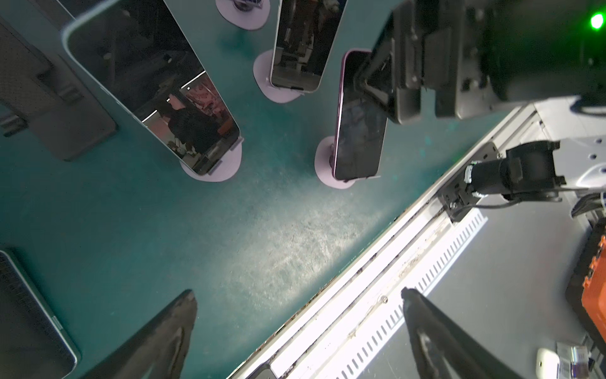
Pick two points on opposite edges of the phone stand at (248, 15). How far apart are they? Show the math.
Physical span ≈ 7.5 cm
Edges: (221, 15), (268, 15)
Apparent span = 268 − 221 = 47 px
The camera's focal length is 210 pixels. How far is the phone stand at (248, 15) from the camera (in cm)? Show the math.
Distance = focal length × physical span / apparent span = 210 × 7.5 / 47 = 33.5 cm
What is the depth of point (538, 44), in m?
0.096
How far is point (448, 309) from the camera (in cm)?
38.6
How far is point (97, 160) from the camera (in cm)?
26.3
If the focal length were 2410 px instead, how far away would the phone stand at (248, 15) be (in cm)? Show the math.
Distance = focal length × physical span / apparent span = 2410 × 7.5 / 47 = 384.6 cm
